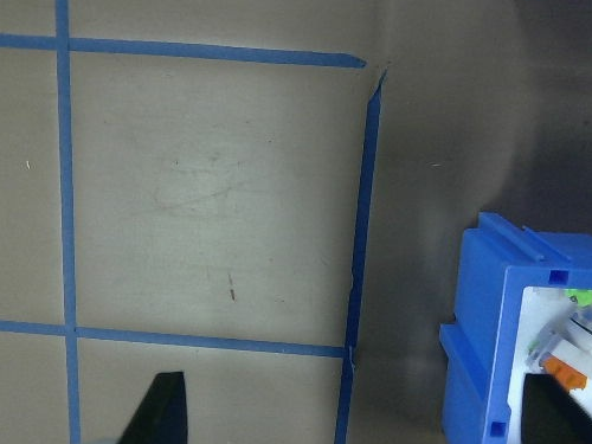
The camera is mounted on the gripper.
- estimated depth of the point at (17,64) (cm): 42.5
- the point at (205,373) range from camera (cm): 48.0
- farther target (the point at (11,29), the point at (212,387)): point at (212,387)
